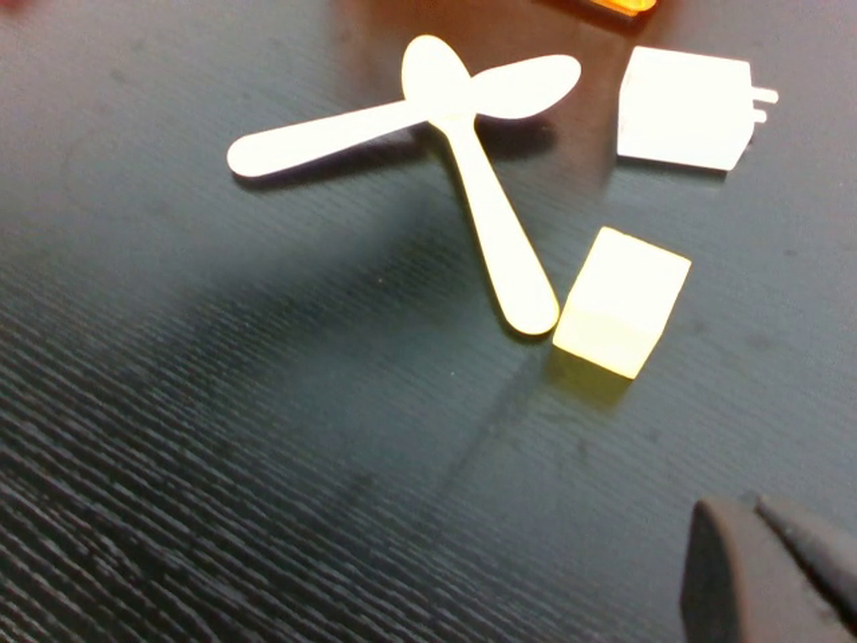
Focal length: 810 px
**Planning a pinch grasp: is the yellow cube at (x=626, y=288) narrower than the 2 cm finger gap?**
no

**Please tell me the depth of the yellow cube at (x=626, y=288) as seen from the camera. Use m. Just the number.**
0.296

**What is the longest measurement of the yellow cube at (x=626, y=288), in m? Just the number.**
0.049

